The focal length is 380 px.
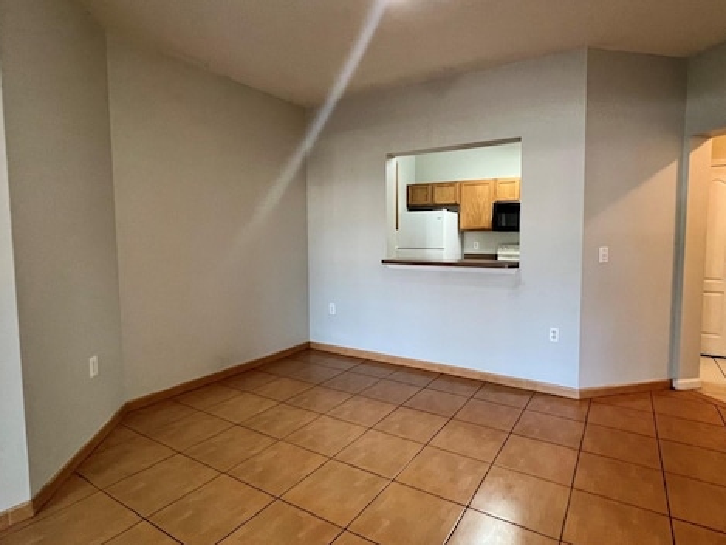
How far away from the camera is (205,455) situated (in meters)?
2.30

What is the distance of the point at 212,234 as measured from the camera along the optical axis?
10.9 ft

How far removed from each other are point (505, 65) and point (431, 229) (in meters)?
2.70

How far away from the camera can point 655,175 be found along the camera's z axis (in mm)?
2739

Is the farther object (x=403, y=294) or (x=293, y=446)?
(x=403, y=294)

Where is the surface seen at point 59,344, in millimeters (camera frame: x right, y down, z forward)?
(-1538, 362, 2092)

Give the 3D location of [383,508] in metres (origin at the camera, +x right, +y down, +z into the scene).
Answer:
(0.10, 1.08, 1.79)

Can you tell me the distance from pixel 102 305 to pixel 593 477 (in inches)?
118

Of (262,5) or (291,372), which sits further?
(291,372)

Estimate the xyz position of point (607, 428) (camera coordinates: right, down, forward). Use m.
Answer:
(1.60, 1.01, 2.41)

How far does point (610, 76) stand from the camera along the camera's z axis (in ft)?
8.59

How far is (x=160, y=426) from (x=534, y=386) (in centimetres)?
274

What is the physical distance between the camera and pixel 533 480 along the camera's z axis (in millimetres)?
1933

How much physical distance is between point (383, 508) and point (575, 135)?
8.90ft

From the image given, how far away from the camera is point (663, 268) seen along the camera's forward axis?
9.29 ft

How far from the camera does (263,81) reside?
338 centimetres

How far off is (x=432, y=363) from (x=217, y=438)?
6.23 ft

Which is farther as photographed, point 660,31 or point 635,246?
point 635,246

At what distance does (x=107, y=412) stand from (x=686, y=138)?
4512mm

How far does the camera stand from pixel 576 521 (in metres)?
1.64

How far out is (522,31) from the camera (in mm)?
2391
